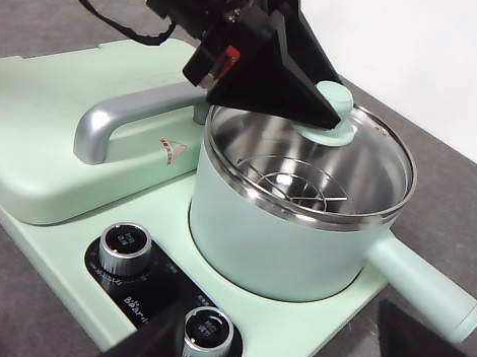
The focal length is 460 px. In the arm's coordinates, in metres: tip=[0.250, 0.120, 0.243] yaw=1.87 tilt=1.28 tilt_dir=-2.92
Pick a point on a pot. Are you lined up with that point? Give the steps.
Pot: at (291, 209)
Spot straight below the gripper: below the image
Offset right in the image ~ 0.024 m
Offset up in the image ~ 0.139 m
Image right, in the arm's axes = (cos(yaw), sin(yaw)) = (cos(1.87), sin(1.87)) = (-0.295, 0.956)
Image up, in the arm's axes = (-sin(yaw), cos(yaw)) = (-0.956, -0.295)
Move = offset right * image right + offset up * image up = 0.024 * (-0.295, 0.956) + 0.139 * (-0.956, -0.295) = (-0.140, -0.018) m
Target = tip + move = (0.250, 0.120) + (-0.140, -0.018) = (0.110, 0.102) m
Distance to move = sqrt((-0.140)**2 + (-0.018)**2) = 0.141 m
Lined up (within 0.02 m)? 0.141 >= 0.02, so no
